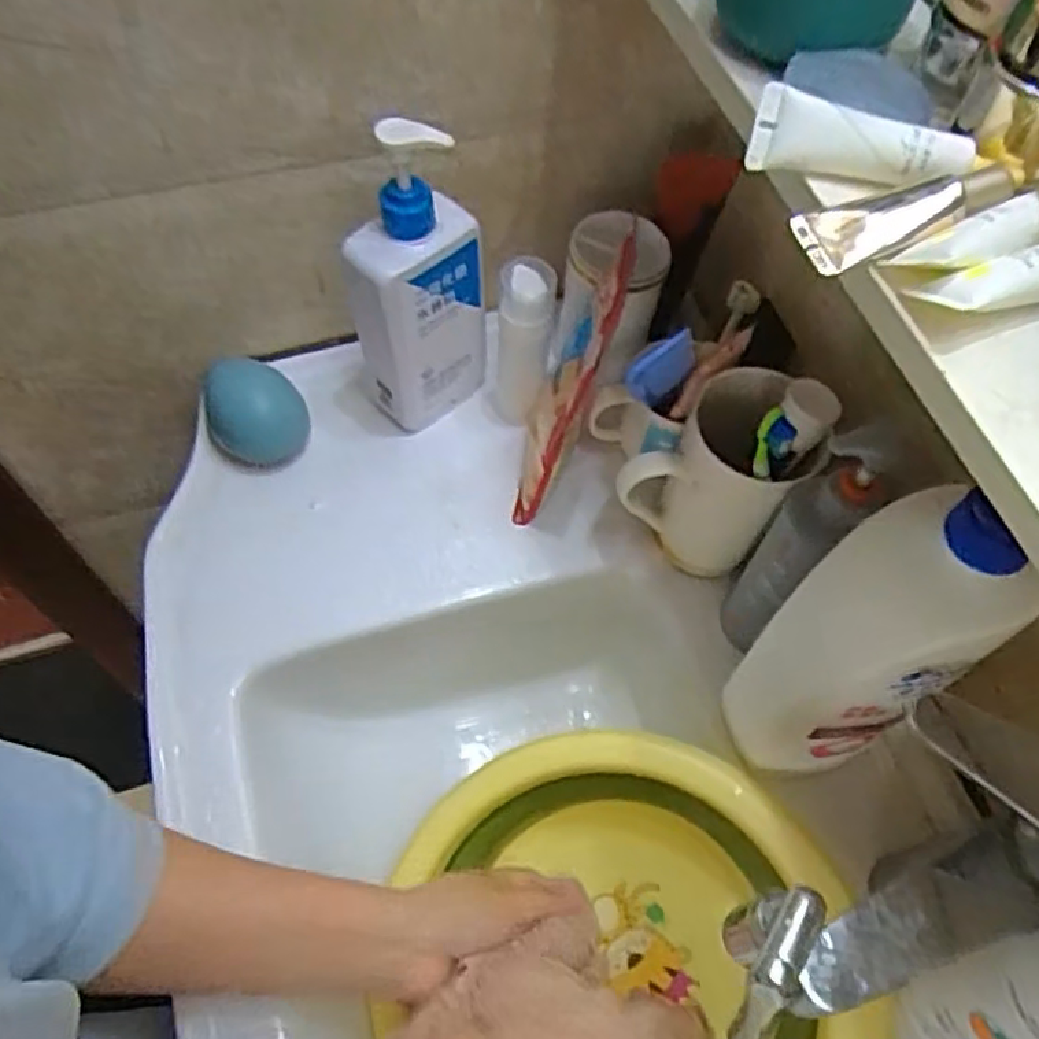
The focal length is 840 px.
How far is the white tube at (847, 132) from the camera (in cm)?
30.6
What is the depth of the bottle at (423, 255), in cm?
54.1
